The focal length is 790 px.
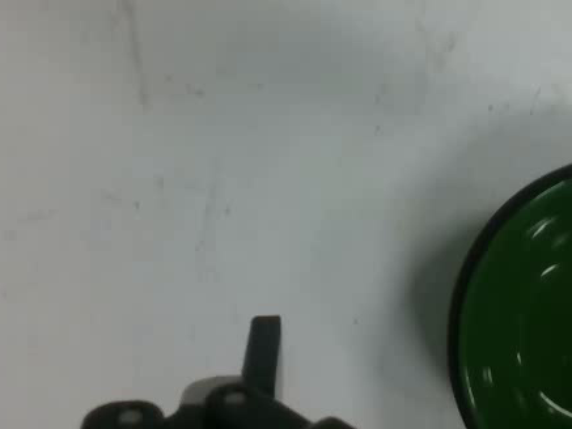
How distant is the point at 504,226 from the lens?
0.292 metres

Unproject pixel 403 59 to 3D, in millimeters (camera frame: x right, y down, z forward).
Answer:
(54, -71, 360)

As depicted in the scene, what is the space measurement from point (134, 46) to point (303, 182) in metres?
0.102

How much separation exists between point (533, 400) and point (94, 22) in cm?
25.6

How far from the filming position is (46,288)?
0.358 m

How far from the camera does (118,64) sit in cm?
37.2

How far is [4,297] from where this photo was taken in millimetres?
360

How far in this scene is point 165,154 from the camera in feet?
1.193

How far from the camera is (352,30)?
0.365 meters

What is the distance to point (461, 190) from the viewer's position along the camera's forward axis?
351mm

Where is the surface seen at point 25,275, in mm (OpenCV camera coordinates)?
(-116, 27, 361)

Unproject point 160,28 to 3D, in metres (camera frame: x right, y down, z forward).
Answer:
(-0.059, -0.087, 0.373)

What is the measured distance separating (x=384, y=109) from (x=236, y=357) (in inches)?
5.09

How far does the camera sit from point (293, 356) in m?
0.346

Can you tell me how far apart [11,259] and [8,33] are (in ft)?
0.350

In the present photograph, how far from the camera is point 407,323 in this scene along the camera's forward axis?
0.345m

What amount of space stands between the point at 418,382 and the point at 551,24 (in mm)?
173
